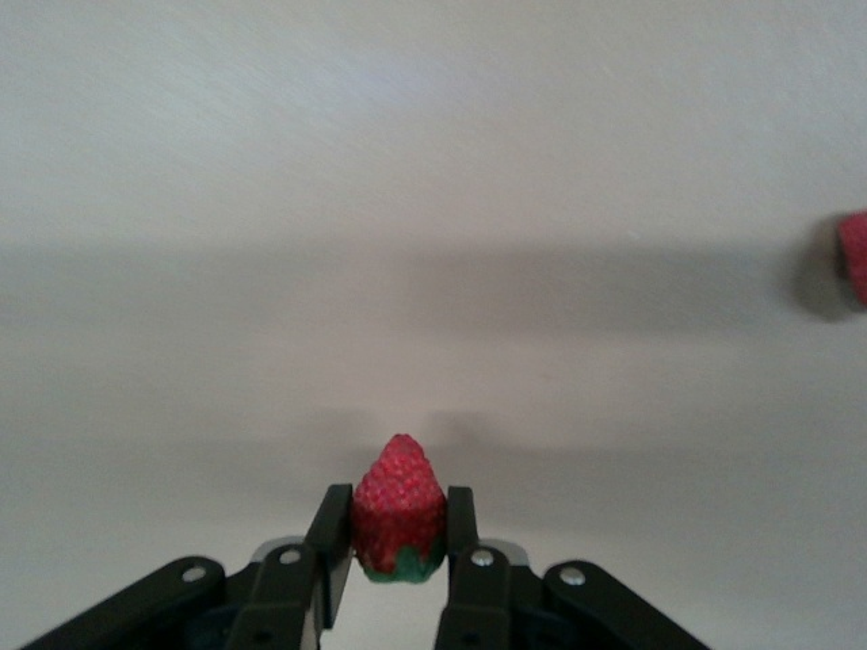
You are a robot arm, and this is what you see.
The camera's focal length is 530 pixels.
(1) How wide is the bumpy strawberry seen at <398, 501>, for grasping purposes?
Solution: 25 mm
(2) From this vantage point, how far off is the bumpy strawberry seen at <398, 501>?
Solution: 136 mm
